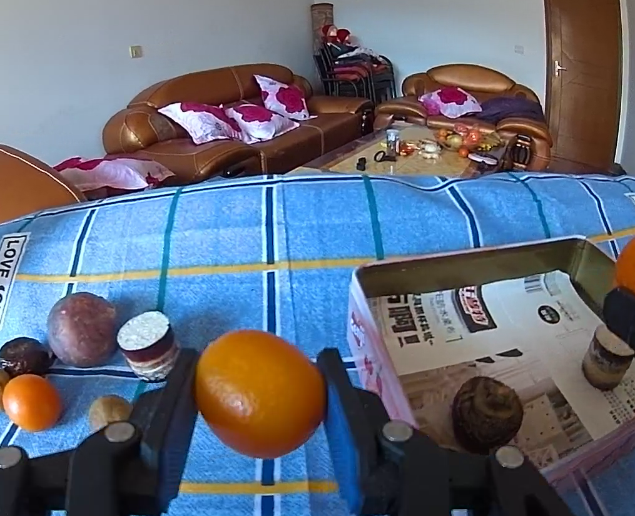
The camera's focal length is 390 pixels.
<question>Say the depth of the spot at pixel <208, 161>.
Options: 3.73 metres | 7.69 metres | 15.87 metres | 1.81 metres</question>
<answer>1.81 metres</answer>
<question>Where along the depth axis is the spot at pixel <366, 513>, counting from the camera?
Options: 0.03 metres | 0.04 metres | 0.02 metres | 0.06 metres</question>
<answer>0.06 metres</answer>
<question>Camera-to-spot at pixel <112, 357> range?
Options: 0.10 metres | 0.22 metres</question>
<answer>0.22 metres</answer>
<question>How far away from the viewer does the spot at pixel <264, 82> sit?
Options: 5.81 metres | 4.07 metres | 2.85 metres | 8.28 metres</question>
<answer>2.85 metres</answer>
